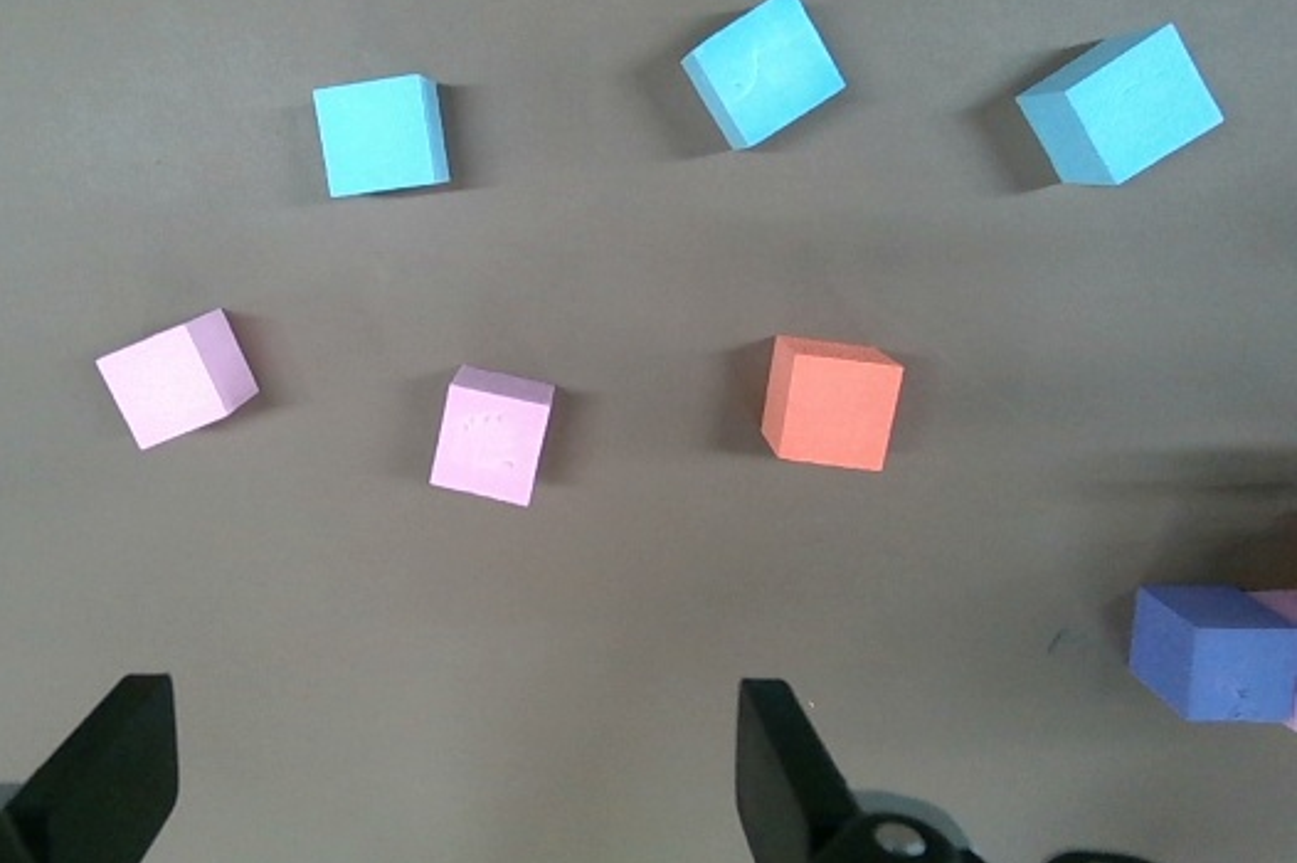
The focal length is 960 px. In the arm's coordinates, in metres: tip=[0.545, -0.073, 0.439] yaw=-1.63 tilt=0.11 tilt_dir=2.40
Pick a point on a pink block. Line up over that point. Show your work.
Pink block: at (181, 376)
Spot straight below the gripper: (548, 348)
Error right in the image ≈ -0.214 m
Error up in the image ≈ -0.005 m
Image right, in the arm's axes = (cos(yaw), sin(yaw)) = (cos(-1.63), sin(-1.63)) = (-0.059, -0.998)
Image up, in the arm's axes = (-sin(yaw), cos(yaw)) = (0.998, -0.059)
Move = error right × image right + error up × image up = -0.214 × (-0.059, -0.998) + (-0.005) × (0.998, -0.059) = (0.008, 0.214) m
Goal = tip + move = (0.545, -0.073) + (0.008, 0.214) = (0.553, 0.141) m
Distance to move = √(0.008² + 0.214²) = 0.214 m
Lined up to begin with (within 0.02 m)? 0.214 ≥ 0.02, so no
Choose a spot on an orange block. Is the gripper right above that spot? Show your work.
Orange block: at (834, 393)
Spot straight below the gripper: (548, 348)
Error right in the image ≈ 0.162 m
Error up in the image ≈ -0.017 m
Image right, in the arm's axes = (cos(yaw), sin(yaw)) = (cos(-1.63), sin(-1.63)) = (-0.059, -0.998)
Image up, in the arm's axes = (-sin(yaw), cos(yaw)) = (0.998, -0.059)
Move = error right × image right + error up × image up = 0.162 × (-0.059, -0.998) + (-0.017) × (0.998, -0.059) = (-0.027, -0.161) m
Goal = tip + move = (0.545, -0.073) + (-0.027, -0.161) = (0.518, -0.234) m
Distance to move = √((-0.027)² + (-0.161)²) = 0.163 m
Lined up (within 0.02 m)? 0.163 ≥ 0.02, so no
